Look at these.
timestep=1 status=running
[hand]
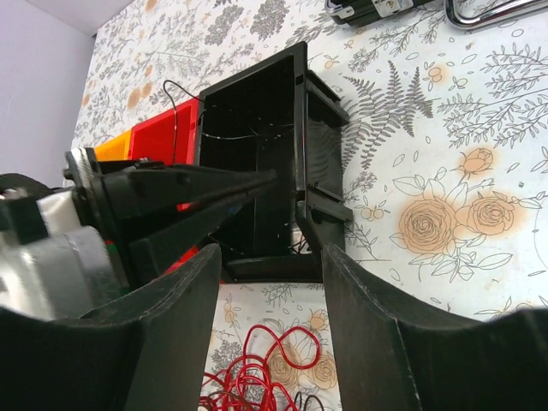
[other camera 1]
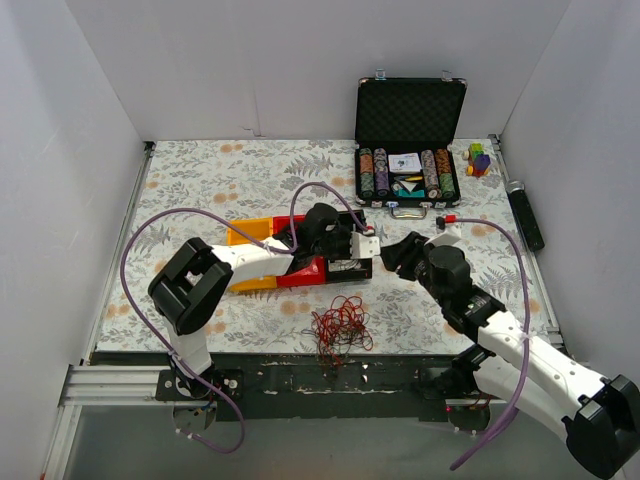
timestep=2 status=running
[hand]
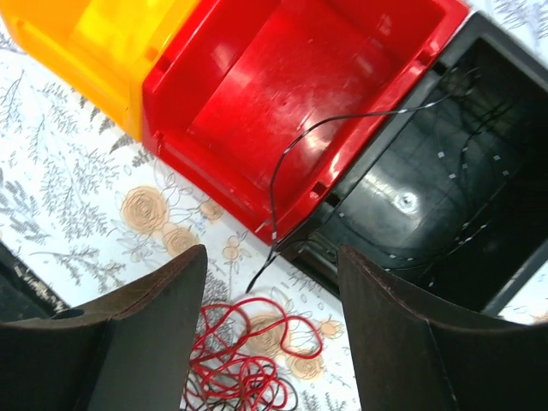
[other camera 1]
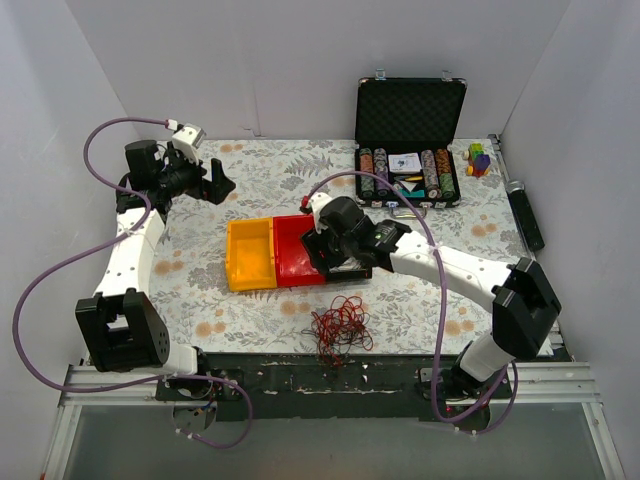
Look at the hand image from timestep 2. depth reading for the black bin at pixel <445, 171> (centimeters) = 25.5
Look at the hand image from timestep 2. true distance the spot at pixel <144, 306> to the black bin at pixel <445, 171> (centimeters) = 24.4
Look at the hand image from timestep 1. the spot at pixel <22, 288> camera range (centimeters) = 10.1
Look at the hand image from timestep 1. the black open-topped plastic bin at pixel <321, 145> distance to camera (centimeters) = 27.1
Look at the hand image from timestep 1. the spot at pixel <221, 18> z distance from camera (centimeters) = 47.0
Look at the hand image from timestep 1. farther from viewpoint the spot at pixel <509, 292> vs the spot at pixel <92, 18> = spot at pixel <92, 18>
